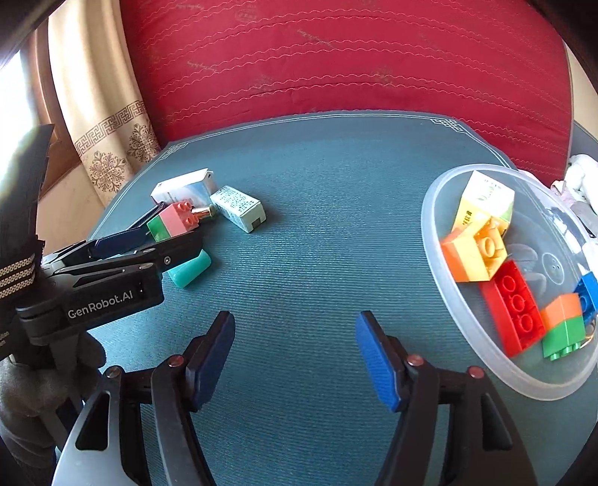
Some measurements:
Q1. In terms of distance from the camera, does the surface at (403, 246) exceed the surface at (205, 414)?
1. No
2. Yes
A1. 2.

Q2. Which is the more distant of the surface at (162, 215) and the surface at (148, 201)?
1. the surface at (148, 201)
2. the surface at (162, 215)
A2. 1.

Q3. What distance separates the surface at (359, 135) from the camera?
1. 66.4 cm
2. 32.6 cm
A3. 2.

